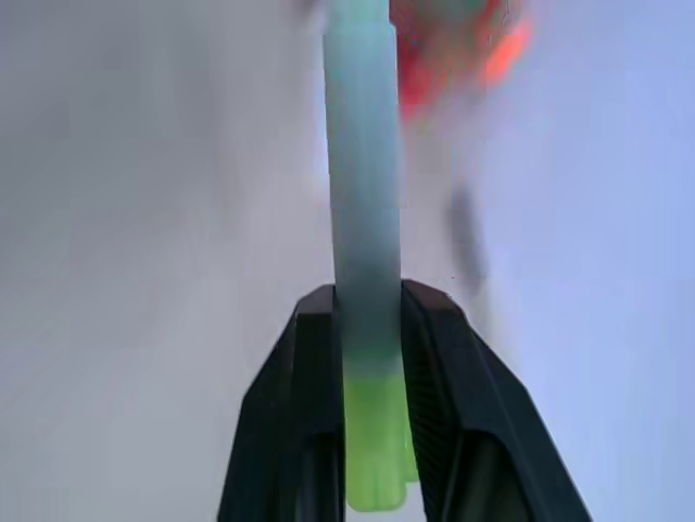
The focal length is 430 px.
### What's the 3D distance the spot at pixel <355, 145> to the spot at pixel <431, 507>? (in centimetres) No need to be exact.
7

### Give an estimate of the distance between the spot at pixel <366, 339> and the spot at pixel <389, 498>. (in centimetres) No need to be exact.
4

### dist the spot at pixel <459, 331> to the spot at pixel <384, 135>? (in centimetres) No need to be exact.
4

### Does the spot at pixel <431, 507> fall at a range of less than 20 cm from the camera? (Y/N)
Y

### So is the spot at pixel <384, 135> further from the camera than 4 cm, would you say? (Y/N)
Y

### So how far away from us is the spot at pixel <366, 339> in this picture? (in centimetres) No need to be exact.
9

